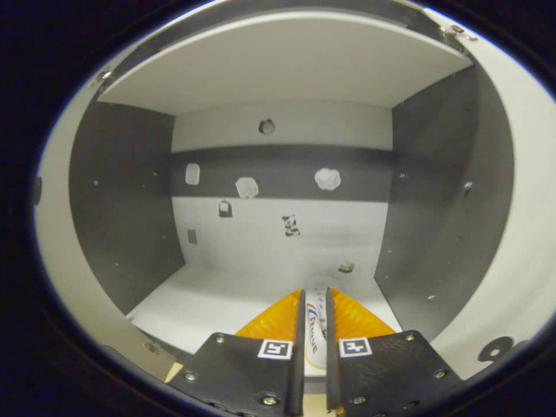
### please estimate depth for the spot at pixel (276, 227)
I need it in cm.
Approximately 38.5cm.

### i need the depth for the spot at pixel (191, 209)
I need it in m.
Approximately 0.409m.

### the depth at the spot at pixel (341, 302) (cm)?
Approximately 10.6cm.

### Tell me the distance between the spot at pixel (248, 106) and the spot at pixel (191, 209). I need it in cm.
Approximately 28.6cm.

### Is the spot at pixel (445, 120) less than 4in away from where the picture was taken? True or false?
False.

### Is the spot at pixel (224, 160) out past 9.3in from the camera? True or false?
True.

